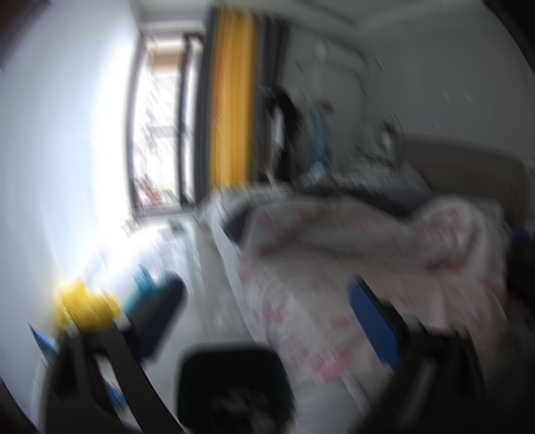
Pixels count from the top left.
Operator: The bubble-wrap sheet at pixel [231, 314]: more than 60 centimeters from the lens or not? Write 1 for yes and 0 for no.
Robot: 1
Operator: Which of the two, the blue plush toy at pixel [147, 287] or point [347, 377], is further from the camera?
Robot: The blue plush toy at pixel [147, 287]
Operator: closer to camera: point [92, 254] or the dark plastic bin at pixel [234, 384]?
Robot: The dark plastic bin at pixel [234, 384]
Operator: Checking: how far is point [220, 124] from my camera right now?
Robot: About 184.8 centimeters
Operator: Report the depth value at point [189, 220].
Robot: About 205.0 centimeters
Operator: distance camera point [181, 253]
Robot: About 137.9 centimeters
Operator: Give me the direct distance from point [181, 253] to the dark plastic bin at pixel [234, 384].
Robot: About 109.4 centimeters
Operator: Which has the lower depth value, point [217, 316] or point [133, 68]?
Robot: Point [217, 316]
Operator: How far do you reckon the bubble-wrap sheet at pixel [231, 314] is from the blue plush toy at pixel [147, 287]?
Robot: About 46.6 centimeters
